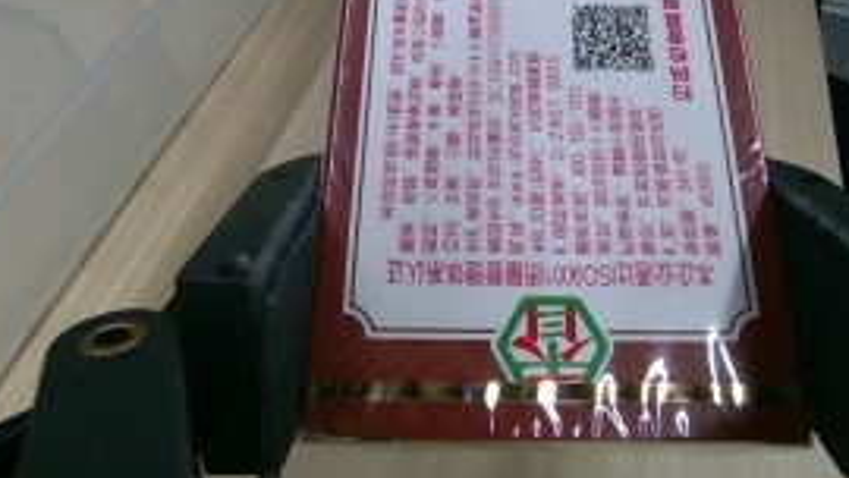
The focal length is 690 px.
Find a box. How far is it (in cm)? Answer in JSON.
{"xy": [551, 290], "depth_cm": 7.5}
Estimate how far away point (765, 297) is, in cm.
7.5
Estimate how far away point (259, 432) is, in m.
0.065
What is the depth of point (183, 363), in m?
0.064
